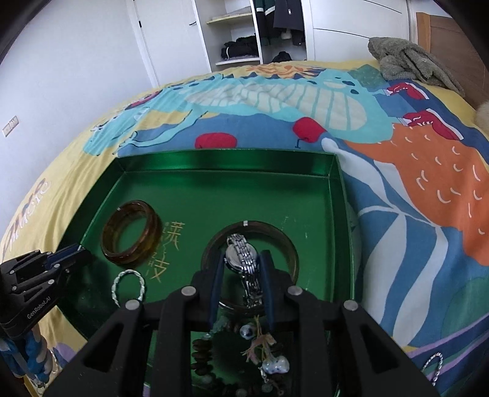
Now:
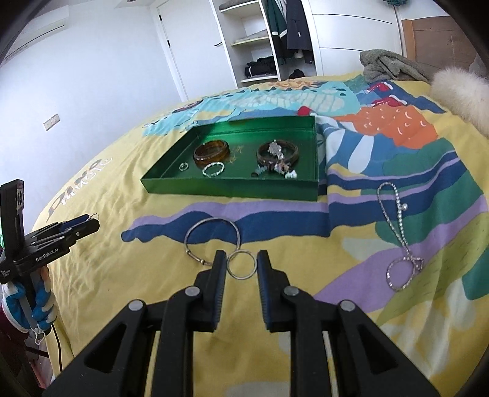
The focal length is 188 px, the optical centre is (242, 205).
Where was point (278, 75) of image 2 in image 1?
[260, 57]
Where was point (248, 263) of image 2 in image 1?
out of view
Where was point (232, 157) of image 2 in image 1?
[161, 257]
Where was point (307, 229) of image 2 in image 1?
out of view
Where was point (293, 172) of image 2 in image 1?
[283, 364]
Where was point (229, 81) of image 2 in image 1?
[202, 63]
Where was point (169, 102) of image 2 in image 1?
[138, 89]
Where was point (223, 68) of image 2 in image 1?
[198, 50]
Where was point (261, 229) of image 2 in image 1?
out of view
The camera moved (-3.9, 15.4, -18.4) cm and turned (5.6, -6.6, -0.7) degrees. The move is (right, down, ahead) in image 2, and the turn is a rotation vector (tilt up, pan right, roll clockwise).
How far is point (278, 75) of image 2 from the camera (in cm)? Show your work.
In image 1: (260, 57)
Lens distortion: too large to triangulate
Estimated depth ~ 129.0 cm
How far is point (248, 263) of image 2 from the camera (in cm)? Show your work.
In image 1: out of view, so can't triangulate
Estimated depth ~ 19.2 cm
